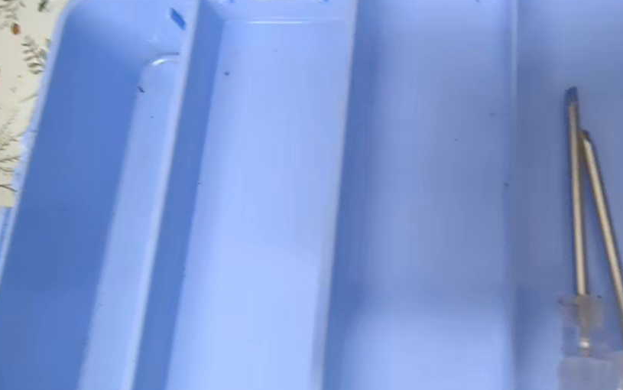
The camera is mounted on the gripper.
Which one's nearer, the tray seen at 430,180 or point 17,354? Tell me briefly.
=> The tray seen at 430,180 is closer to the camera.
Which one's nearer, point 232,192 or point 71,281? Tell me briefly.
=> Point 232,192 is closer to the camera.
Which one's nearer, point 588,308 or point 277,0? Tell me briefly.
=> Point 588,308 is closer to the camera.
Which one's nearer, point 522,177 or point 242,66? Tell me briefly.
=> Point 522,177 is closer to the camera.
